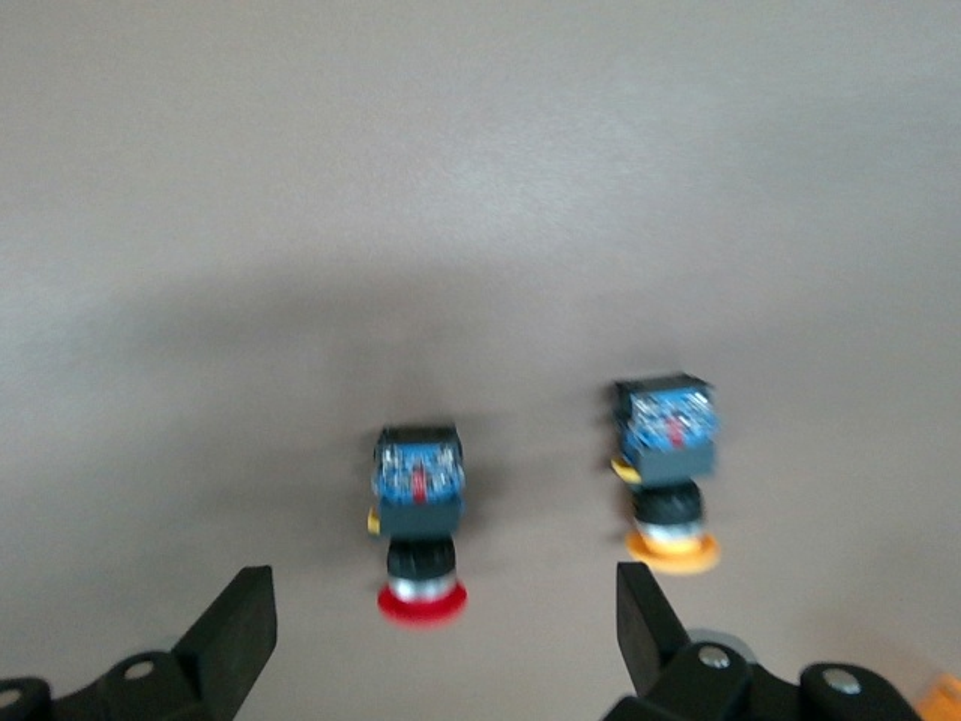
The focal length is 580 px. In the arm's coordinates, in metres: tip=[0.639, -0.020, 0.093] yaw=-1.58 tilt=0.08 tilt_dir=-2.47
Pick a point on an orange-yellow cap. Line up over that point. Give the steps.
Orange-yellow cap: at (674, 556)
Spot straight below the gripper: (446, 490)
Offset right in the picture ≈ 0.093 m
Offset up in the picture ≈ -0.034 m
Picture right, in the arm's axes = (cos(yaw), sin(yaw)) = (cos(-1.58), sin(-1.58)) = (-0.009, -1.000)
Picture up, in the arm's axes = (-sin(yaw), cos(yaw)) = (1.000, -0.009)
Move = offset right × picture right + offset up × picture up = 0.093 × (-0.009, -1.000) + (-0.034) × (1.000, -0.009) = (-0.035, -0.093) m
New position = tip + move = (0.639, -0.020) + (-0.035, -0.093) = (0.604, -0.113) m
Length of the move = √((-0.035)² + (-0.093)²) = 0.099 m
Lined up before moving (within 0.02 m)? 0.099 ≥ 0.02, so no
